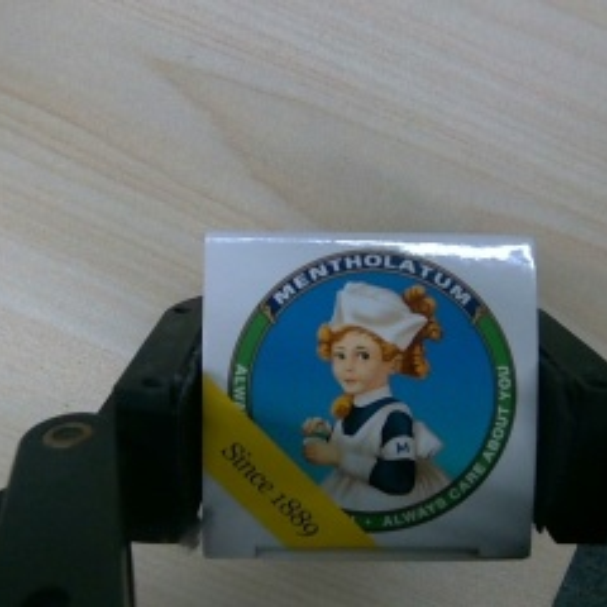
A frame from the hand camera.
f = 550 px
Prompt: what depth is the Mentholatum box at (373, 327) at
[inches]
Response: Around 3 inches

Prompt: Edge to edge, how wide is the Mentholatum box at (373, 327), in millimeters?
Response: Around 47 millimeters

